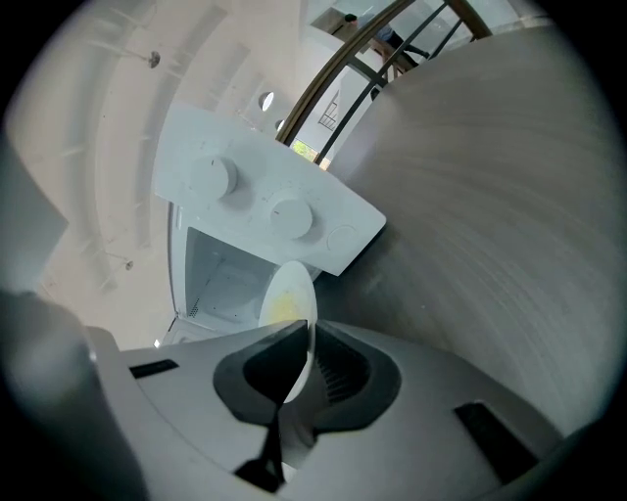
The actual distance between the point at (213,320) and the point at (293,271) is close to 0.367 m.
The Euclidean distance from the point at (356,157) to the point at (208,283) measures 0.602 m.
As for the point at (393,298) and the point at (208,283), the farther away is the point at (208,283).
